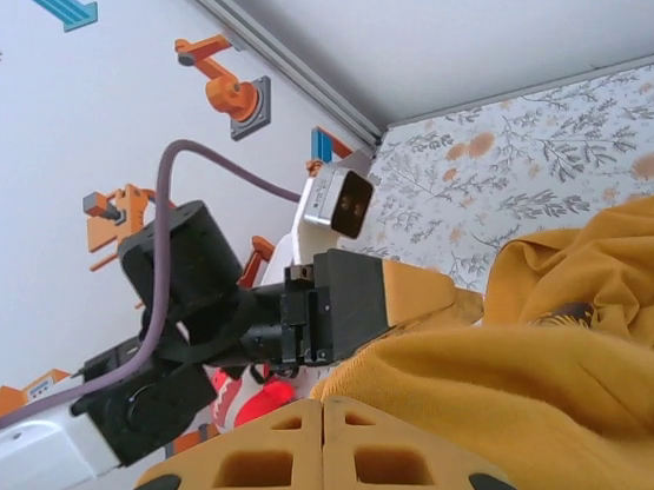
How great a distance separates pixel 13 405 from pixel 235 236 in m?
0.384

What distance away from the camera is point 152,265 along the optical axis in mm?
286

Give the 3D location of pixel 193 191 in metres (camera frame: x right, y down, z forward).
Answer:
(-0.207, -0.083, 0.718)

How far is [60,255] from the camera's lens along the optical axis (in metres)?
0.620

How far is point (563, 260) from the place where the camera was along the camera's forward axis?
0.417 metres

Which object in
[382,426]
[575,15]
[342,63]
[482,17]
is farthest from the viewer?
[342,63]

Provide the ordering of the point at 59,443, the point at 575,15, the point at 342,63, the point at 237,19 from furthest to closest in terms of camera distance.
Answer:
the point at 342,63 → the point at 237,19 → the point at 575,15 → the point at 59,443

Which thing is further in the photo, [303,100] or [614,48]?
[303,100]

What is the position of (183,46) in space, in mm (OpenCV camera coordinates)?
(-217, -300, 700)

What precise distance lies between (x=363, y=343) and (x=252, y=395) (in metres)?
0.434

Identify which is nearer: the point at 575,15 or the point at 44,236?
the point at 575,15

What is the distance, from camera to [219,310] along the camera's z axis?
297 mm

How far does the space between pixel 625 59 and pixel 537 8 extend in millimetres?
121

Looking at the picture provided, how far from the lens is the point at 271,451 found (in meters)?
0.071

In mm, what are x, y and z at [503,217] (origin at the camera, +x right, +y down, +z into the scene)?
(204, -32, 540)

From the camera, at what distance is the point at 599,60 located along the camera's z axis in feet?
1.861

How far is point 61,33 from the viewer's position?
2.002 feet

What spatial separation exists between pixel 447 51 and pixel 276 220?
0.376 meters

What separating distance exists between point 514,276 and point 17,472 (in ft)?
1.440

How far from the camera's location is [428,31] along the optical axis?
65.0cm

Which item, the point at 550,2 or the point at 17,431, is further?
the point at 550,2

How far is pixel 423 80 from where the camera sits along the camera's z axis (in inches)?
29.65

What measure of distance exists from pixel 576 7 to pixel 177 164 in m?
0.554
